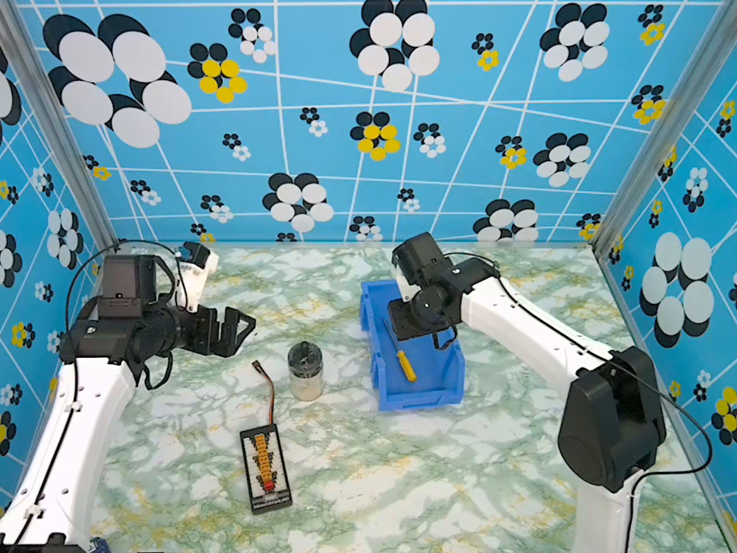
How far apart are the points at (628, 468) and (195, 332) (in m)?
0.530
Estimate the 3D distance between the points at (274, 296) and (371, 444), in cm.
39.1
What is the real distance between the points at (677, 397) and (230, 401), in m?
0.869
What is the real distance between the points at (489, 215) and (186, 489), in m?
0.876
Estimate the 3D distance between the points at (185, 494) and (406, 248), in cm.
54.8
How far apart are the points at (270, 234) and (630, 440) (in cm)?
89.4
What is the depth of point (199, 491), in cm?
87.0
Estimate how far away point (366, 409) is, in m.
0.955
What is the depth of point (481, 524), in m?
0.831
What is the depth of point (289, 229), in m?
1.238
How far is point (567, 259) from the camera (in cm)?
119.6
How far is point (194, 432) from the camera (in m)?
0.933
